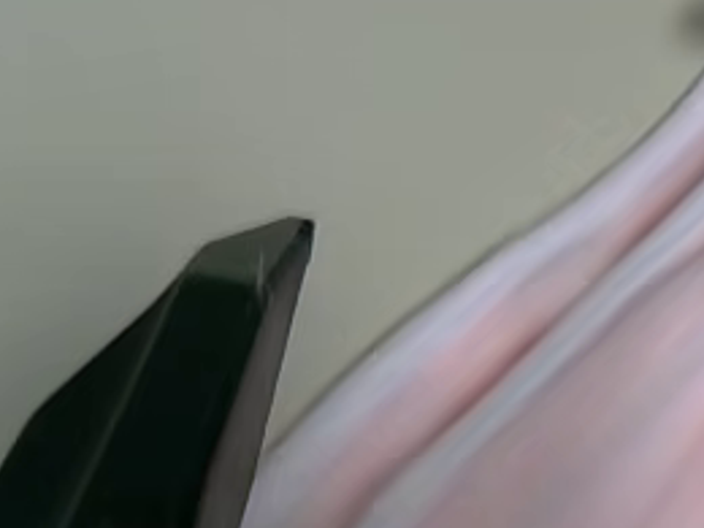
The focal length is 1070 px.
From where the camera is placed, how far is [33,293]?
0.262m

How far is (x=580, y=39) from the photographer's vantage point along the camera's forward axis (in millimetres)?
280

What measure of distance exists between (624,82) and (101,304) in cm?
14.0

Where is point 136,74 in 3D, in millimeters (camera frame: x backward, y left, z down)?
(-279, 52, -47)

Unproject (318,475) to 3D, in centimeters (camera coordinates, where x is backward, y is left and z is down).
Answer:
(-24.2, 0.7, 4.7)

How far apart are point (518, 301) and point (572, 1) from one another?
90 mm

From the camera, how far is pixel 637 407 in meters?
0.238

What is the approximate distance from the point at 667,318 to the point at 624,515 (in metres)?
0.047

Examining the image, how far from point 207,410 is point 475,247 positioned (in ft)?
0.570

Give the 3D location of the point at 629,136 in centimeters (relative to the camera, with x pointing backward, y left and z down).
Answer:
(-26.7, -7.1, -3.3)

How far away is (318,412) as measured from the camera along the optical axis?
24.8 cm

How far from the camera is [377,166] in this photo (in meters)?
0.269

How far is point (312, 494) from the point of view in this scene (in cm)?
24.1

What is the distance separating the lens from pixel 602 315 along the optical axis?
24.6 centimetres

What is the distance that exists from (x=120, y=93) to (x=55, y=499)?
0.206 metres

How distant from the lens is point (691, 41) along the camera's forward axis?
0.278 metres

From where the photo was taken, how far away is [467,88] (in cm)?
27.6

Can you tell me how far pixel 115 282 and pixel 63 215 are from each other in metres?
0.021
